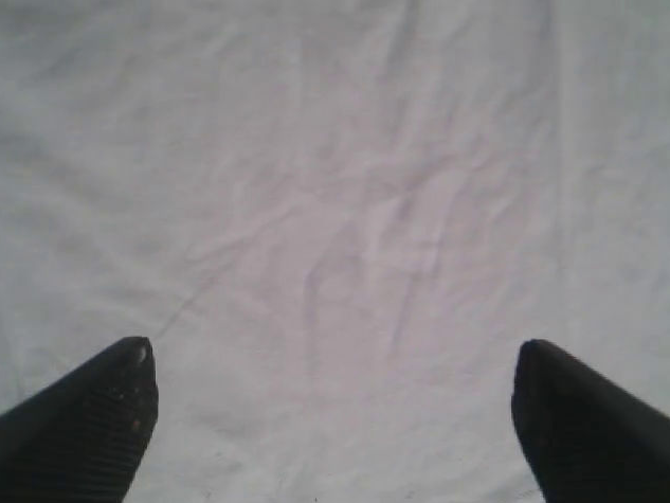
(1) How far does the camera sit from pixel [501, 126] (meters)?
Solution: approximately 0.218 m
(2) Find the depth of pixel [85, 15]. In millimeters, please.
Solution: approximately 187 mm
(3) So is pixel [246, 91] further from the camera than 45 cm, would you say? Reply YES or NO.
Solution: NO
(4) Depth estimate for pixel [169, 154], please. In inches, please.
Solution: approximately 7.9 in
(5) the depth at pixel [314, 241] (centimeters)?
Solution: approximately 21.5 cm
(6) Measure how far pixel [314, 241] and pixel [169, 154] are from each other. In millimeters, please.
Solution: approximately 66 mm
